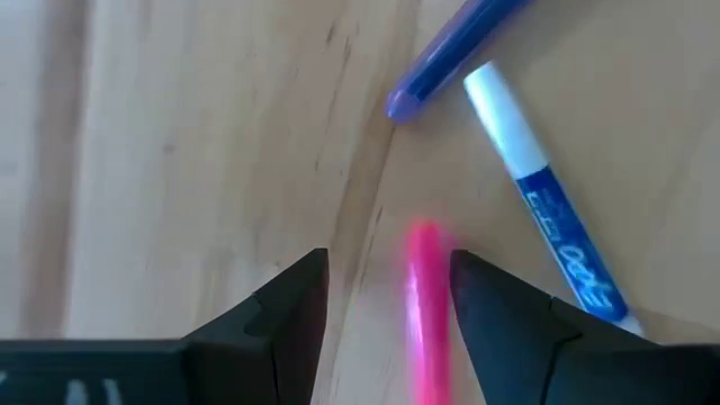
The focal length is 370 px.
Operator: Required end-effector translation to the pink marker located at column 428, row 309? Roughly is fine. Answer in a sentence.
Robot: The hand-frame displacement from the fingertips to the pink marker located at column 428, row 309 is 10 mm to the right, 14 mm down and 0 mm forward.
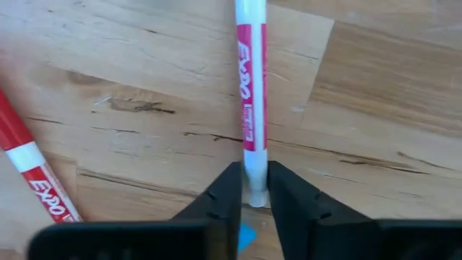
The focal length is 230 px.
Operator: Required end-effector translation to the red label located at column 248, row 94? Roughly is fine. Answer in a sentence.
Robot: The hand-frame displacement from the fingertips to the red label located at column 248, row 94 is 6 mm to the left, 39 mm up and 16 mm back.
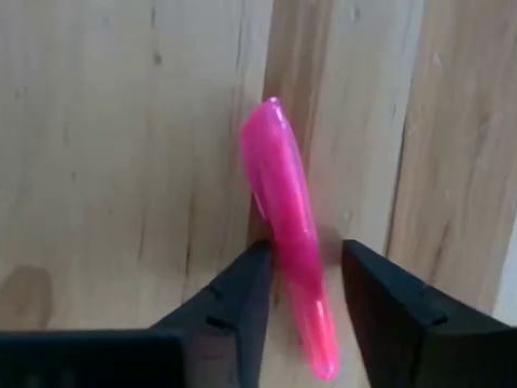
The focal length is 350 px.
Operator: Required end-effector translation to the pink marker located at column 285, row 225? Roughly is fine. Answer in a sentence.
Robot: The hand-frame displacement from the fingertips to the pink marker located at column 285, row 225 is 8 mm to the left, 16 mm up and 13 mm back.
